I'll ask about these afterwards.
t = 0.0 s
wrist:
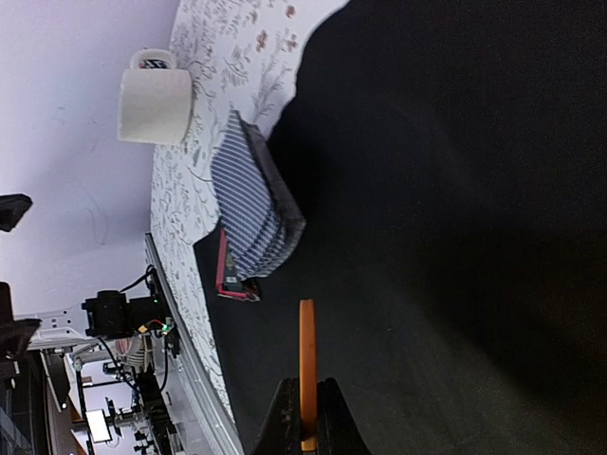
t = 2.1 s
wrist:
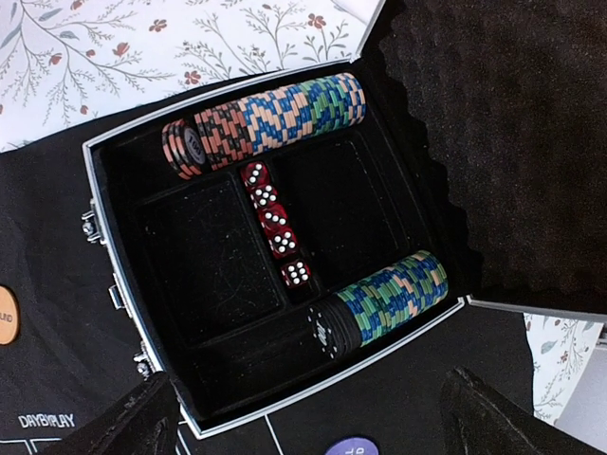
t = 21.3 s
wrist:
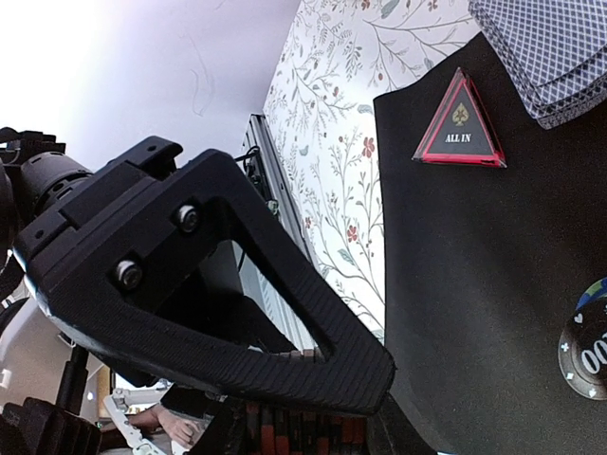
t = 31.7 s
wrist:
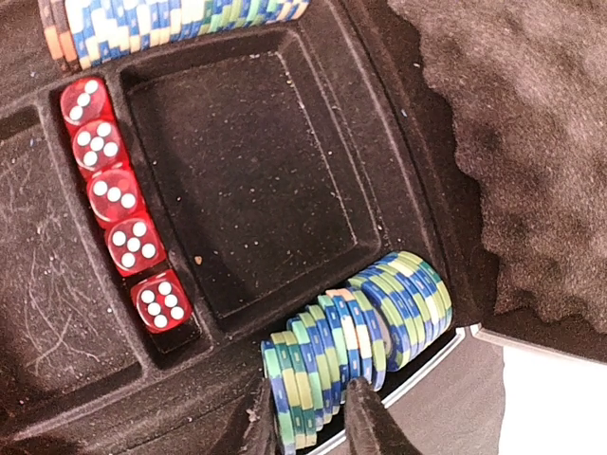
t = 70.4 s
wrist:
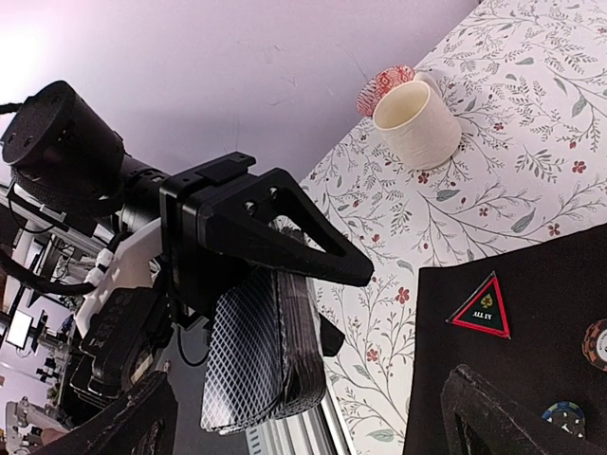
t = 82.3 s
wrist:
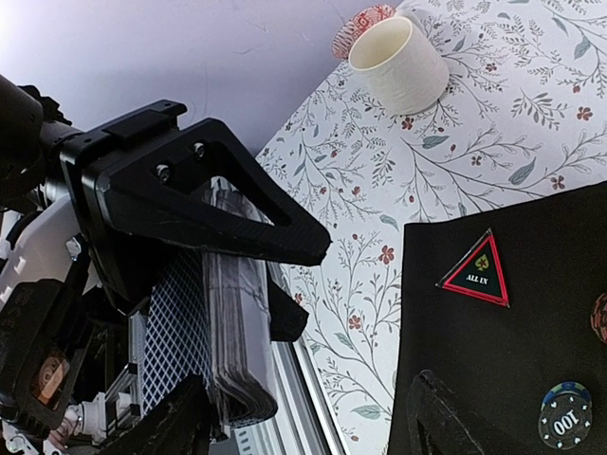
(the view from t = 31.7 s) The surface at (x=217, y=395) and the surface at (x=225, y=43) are 0.13 m apart.
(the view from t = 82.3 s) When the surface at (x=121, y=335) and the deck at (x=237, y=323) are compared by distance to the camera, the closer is the deck at (x=237, y=323).
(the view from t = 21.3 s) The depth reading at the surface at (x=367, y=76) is 0.27 m.
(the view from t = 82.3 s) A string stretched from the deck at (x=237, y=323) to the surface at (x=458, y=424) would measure 0.06 m.
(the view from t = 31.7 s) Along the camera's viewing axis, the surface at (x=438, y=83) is 0.10 m out.
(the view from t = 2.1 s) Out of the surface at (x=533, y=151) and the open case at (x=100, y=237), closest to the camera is the surface at (x=533, y=151).
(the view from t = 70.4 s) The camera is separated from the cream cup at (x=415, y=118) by 0.35 m.
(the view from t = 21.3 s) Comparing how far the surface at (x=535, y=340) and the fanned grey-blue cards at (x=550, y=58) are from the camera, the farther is the surface at (x=535, y=340).
